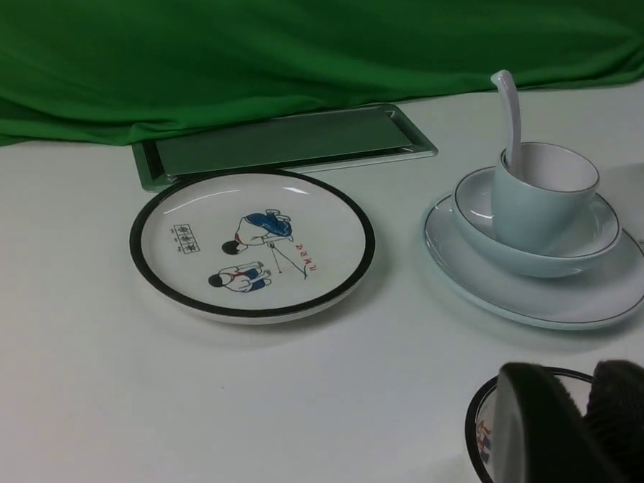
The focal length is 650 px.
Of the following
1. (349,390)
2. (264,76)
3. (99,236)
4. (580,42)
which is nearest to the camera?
(349,390)

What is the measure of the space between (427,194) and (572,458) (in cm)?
54.1

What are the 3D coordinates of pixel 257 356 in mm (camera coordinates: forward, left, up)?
(443, 44, -79)

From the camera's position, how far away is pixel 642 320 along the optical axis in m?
0.499

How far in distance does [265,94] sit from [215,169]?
0.129m

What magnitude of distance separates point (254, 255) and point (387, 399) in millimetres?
164

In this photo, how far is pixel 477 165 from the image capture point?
667 mm

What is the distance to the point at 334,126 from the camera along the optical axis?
0.706m

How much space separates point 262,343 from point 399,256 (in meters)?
0.148

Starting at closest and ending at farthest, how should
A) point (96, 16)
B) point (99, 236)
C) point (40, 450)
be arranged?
point (40, 450) < point (99, 236) < point (96, 16)

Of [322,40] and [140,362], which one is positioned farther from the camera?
[322,40]

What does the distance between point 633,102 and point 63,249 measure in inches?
26.97

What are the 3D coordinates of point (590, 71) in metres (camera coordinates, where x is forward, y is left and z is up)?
(0.838, -0.343, 0.217)

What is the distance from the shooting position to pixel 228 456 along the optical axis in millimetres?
381

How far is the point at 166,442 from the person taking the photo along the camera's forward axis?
38.6 cm

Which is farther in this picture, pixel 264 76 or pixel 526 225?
pixel 264 76

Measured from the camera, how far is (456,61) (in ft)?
2.532

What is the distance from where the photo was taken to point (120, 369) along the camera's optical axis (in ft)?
1.402

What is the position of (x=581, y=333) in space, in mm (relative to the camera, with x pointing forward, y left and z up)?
(483, -192, -68)

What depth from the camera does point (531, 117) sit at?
0.763 meters

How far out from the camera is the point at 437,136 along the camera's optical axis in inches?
27.91

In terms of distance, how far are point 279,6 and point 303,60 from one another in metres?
0.063
